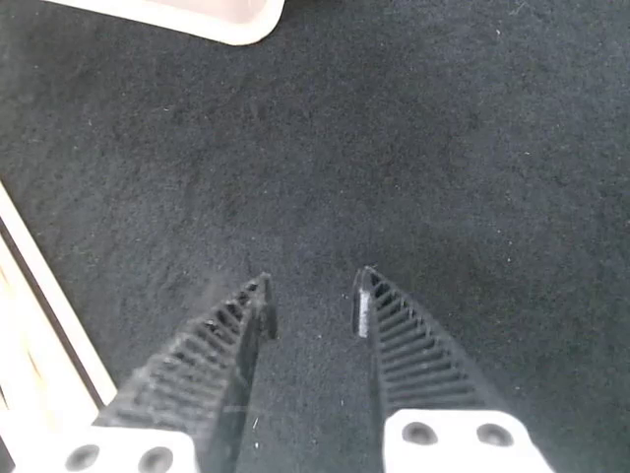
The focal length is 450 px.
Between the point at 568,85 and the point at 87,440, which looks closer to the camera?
the point at 87,440

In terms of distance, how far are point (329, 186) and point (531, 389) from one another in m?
0.11

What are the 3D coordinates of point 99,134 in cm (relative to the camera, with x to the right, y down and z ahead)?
(-8.7, -4.0, 18.6)

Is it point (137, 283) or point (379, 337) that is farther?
point (137, 283)

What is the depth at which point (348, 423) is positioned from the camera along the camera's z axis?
0.559 feet

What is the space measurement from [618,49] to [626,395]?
5.46 inches

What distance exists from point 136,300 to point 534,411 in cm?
15.8

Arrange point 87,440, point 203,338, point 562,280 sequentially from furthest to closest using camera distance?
point 562,280, point 203,338, point 87,440

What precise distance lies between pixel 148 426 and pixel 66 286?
0.12m

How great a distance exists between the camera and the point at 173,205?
182mm

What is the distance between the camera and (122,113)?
0.19 metres

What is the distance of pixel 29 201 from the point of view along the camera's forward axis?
18.3cm

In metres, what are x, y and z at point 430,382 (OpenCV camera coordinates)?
(0.025, 0.031, 0.091)

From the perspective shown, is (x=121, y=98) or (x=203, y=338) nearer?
(x=203, y=338)

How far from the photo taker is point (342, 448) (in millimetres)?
169

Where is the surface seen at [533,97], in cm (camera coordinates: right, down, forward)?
(9.2, -5.4, 18.4)

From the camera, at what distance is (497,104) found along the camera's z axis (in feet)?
0.60

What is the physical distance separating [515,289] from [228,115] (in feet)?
0.44

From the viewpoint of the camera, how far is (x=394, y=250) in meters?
0.18

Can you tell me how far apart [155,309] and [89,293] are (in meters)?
0.03

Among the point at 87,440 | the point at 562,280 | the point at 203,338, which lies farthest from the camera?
the point at 562,280

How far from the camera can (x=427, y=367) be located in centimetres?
9.5

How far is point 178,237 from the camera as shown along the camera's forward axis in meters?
0.18
